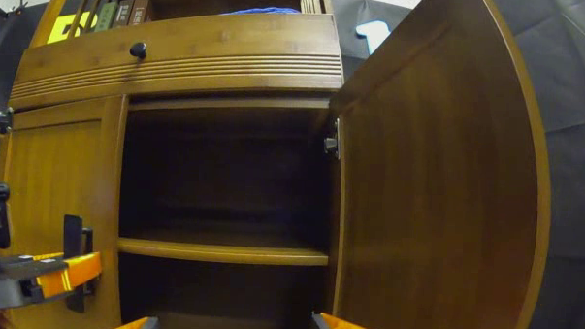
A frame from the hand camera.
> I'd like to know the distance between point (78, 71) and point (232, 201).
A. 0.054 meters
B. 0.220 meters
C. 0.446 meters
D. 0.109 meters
C
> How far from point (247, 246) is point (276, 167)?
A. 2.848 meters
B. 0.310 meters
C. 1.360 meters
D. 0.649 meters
B
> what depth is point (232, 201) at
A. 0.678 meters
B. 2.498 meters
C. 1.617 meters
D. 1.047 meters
A
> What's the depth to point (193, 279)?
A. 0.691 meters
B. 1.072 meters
A
